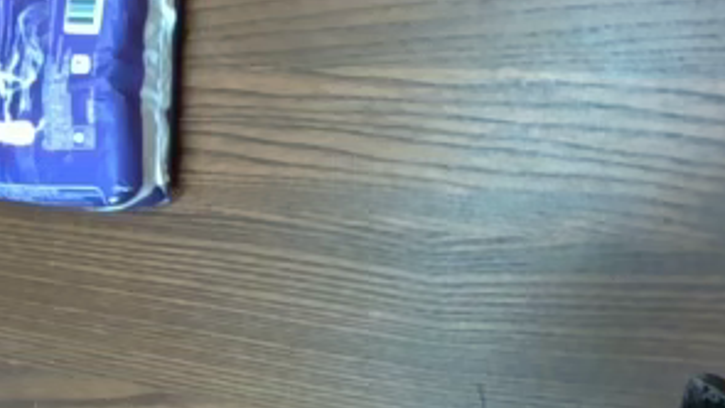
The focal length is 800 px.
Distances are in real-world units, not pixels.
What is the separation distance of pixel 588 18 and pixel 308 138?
0.136 m

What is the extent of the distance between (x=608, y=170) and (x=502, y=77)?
0.059m

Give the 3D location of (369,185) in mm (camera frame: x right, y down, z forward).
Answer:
(3, -9, 373)

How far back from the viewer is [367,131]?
372mm

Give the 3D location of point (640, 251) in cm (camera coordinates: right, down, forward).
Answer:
(11.3, 1.9, 34.3)

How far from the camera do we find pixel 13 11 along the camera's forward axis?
355 millimetres

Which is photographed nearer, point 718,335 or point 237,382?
point 718,335

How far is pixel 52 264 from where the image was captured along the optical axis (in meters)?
0.424

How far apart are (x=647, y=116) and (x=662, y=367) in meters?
0.102

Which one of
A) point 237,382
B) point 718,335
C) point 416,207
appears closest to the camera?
point 718,335

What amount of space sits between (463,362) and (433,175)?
0.272 feet

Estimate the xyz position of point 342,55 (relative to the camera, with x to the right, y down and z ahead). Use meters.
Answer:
(-0.010, -0.071, 0.374)

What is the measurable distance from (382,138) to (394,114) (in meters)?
0.013

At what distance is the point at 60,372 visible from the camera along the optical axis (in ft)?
1.395

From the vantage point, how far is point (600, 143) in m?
0.345

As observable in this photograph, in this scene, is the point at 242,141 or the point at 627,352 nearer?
the point at 627,352

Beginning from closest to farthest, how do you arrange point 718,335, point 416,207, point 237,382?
point 718,335, point 416,207, point 237,382

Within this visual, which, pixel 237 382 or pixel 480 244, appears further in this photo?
pixel 237 382

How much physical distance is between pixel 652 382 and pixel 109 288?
0.855 feet

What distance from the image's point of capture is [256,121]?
1.271 ft

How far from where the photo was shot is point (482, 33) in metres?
0.355

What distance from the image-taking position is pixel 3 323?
43.5 centimetres

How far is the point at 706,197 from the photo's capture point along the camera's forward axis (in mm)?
335
